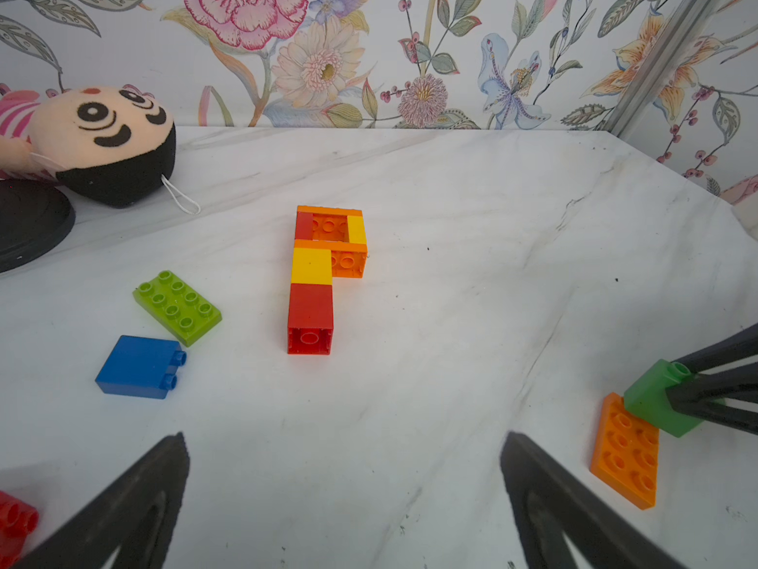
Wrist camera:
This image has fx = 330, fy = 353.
> Between the plush doll and the small green brick seen at (166,296), which lies closer to the gripper fingers?
The small green brick.
> If the hand keeps moving straight where it points, how far until the fingertips are level with the blue brick seen at (143,362)?
9.9 centimetres.
> If I wanted my jaws lined up with the blue brick seen at (143,362), how far would I slide sideways?
Left: 12.9 centimetres.
